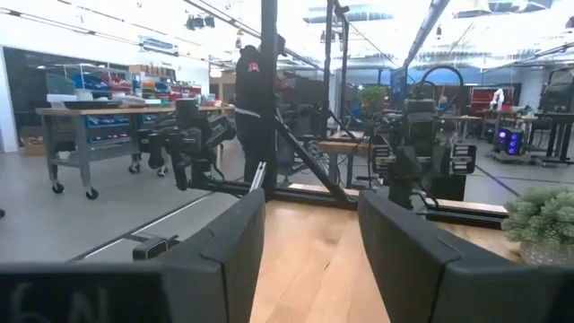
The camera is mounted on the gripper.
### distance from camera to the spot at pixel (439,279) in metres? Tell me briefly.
Roughly 0.06 meters from the viewpoint.

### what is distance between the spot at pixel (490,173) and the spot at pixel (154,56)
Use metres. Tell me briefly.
roughly 5.99 meters

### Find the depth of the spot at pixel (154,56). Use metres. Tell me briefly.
Roughly 5.34 meters.

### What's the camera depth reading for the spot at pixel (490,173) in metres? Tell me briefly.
4.33 meters.

